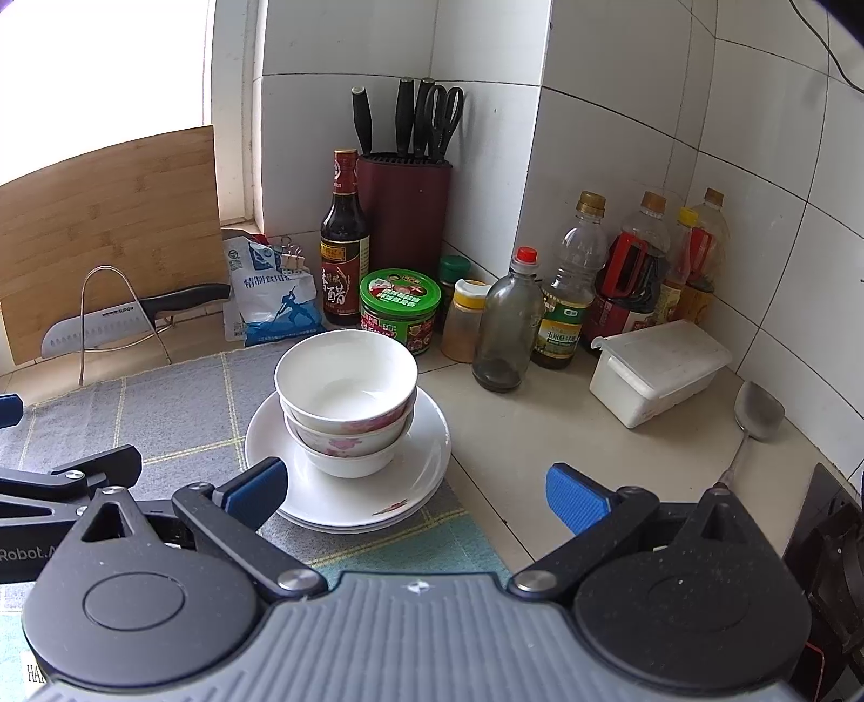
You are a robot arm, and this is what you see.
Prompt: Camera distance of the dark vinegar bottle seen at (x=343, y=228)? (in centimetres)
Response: 49.5 cm from the camera.

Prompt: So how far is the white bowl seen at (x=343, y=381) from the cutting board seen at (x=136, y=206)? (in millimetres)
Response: Just about 380 mm.

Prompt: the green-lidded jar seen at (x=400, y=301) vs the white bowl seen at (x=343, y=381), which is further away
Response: I think the green-lidded jar.

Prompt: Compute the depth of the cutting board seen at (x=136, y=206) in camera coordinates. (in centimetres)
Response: Depth: 39.9 cm.

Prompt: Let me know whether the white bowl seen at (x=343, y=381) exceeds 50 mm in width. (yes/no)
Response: Yes.

